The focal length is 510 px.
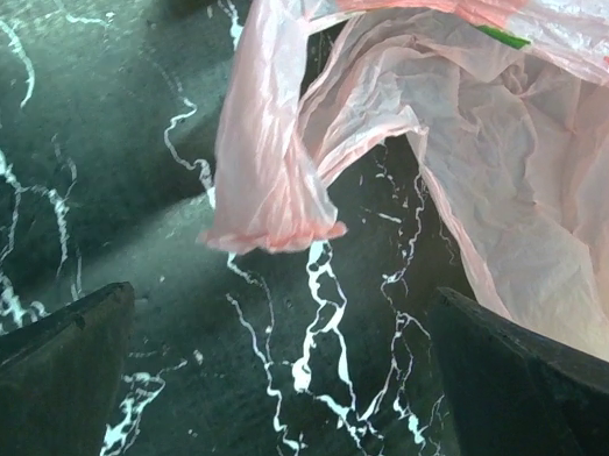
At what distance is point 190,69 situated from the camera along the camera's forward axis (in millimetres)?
196

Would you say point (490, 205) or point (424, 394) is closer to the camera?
point (490, 205)

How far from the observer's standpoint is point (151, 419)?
0.736 feet

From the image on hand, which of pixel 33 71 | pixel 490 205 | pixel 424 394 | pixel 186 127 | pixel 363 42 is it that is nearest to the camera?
pixel 33 71

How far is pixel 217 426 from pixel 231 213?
0.442 ft

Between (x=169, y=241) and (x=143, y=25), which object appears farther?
(x=169, y=241)

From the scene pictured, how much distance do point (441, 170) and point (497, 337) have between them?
174 mm

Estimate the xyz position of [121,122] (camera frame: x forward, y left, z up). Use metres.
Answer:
(0.186, 0.068, 0.039)

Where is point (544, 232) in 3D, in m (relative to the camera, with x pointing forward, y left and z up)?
(0.280, -0.132, -0.002)

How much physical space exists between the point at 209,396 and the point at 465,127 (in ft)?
0.62

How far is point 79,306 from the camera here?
4.73 inches

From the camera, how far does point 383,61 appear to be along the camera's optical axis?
0.765ft

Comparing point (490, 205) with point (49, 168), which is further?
point (490, 205)

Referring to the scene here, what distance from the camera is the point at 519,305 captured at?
0.27m

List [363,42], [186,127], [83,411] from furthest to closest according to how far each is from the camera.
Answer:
[363,42]
[186,127]
[83,411]

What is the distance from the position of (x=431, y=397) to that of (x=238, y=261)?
0.19 m

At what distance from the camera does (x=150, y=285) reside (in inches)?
8.22

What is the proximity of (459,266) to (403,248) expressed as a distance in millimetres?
54

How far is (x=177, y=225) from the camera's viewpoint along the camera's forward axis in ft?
0.69

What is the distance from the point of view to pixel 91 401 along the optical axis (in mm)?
117

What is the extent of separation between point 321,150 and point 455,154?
91 mm

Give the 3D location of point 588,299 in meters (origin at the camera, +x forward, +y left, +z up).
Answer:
(0.271, -0.152, -0.038)

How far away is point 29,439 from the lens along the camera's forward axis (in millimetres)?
89
